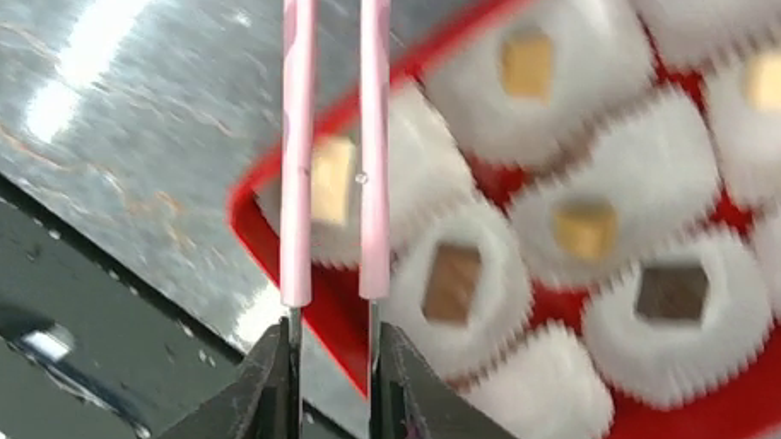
Which side edge, left or right, would the dark square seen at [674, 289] leave the frame through if it took the shortest horizontal path out? -> right
If this photo were printed across a two-page spread, which page would the dark square be on, right or left? -> right
